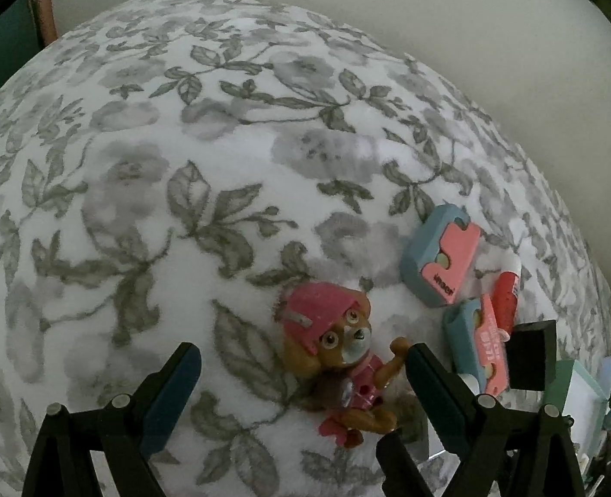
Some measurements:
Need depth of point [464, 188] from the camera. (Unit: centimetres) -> Around 18.9 centimetres.
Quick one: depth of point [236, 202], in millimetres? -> Somewhere near 144 millimetres.
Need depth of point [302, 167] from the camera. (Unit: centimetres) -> 16.3 centimetres.
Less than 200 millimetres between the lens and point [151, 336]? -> yes
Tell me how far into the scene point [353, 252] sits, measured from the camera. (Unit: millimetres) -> Looks like 151 millimetres.
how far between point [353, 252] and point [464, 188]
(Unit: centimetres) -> Straight line: 12.2 centimetres.
